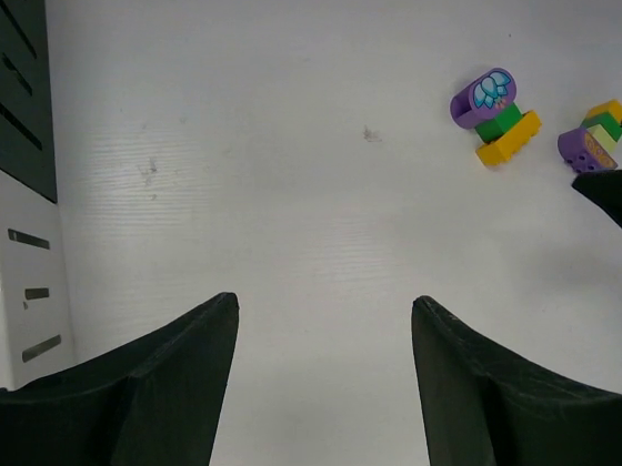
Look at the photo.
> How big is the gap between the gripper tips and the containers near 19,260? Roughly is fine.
~7 inches.
